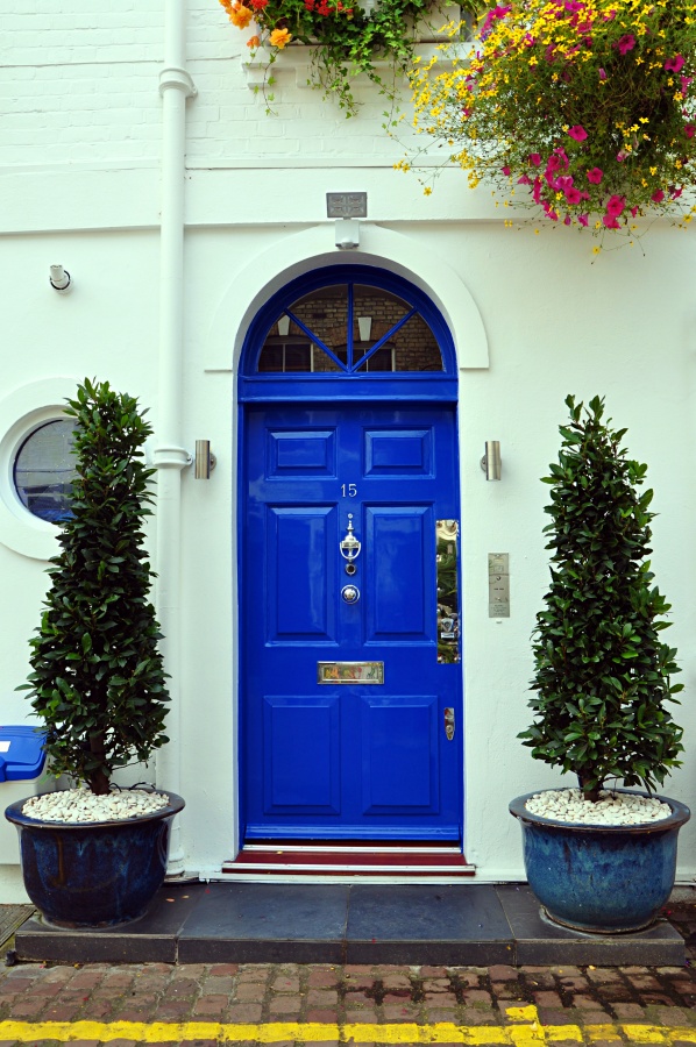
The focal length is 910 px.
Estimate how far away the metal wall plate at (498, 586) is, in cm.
472.3
